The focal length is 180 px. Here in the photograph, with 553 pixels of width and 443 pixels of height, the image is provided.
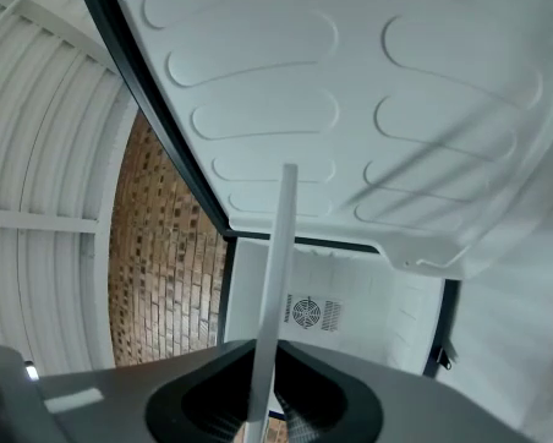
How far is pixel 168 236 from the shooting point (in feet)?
2.90

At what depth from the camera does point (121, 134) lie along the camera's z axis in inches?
46.85

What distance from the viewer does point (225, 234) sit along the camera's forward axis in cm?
32.3

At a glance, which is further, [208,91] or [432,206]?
[432,206]

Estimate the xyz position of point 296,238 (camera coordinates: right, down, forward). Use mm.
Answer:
(31, 24, 276)

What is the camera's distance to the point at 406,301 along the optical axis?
1.238ft

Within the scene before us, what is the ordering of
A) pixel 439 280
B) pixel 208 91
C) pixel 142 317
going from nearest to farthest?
pixel 208 91 < pixel 439 280 < pixel 142 317

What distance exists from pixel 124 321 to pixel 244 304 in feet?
3.91

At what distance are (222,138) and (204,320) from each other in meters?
0.85

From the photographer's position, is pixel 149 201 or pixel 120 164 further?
pixel 120 164

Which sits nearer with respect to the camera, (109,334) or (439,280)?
(439,280)

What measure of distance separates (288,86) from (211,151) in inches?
4.32

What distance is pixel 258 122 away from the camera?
0.16 m

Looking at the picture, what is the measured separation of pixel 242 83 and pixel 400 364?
22.56 inches

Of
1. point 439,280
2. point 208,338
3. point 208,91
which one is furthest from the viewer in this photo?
point 208,338

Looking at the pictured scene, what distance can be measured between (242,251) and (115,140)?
1698 millimetres

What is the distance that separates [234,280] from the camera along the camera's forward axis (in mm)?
354

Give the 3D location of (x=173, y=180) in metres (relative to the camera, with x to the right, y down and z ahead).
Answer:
(-0.558, -0.238, 0.932)

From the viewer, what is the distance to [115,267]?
986 mm

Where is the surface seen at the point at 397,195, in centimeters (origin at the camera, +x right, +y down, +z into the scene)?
(13.0, -3.2, 18.3)

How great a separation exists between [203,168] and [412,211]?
0.26 m

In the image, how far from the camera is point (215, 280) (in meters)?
0.78

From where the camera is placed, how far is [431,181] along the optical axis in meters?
0.16
